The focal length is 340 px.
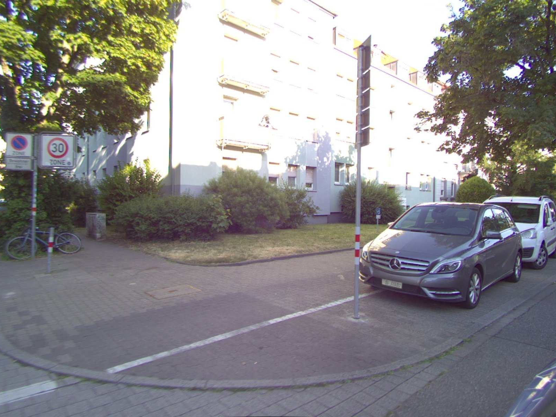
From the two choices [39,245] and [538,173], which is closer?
[39,245]

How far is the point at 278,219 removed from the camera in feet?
52.0

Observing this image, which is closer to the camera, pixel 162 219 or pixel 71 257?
pixel 71 257

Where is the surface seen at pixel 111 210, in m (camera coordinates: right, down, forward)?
(-7.00, 0.06, 14.32)

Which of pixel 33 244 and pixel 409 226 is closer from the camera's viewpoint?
pixel 409 226

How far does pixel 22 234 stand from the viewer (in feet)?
31.0

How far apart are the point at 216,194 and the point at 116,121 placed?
4.20 m

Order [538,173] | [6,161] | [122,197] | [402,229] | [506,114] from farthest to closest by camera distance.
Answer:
[538,173], [122,197], [506,114], [6,161], [402,229]

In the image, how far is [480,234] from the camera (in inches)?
220

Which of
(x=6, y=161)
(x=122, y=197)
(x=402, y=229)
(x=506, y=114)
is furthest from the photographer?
(x=122, y=197)

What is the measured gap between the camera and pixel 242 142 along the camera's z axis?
15.7 meters

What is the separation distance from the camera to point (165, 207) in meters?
10.6

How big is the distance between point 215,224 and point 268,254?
8.62 feet

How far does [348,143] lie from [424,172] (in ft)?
36.9

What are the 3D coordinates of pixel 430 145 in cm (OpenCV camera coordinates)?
(1359, -540, 3099)

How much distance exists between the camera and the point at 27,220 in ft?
32.0

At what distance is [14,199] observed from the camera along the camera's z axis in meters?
9.56

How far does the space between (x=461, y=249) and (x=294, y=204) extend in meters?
10.7

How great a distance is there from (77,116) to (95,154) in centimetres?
1394

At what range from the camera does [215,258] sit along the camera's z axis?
837cm

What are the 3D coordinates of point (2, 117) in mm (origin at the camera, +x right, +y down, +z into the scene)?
(-7574, -2408, 9287)

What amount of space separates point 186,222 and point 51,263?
11.9 ft

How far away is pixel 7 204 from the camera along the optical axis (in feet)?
31.3
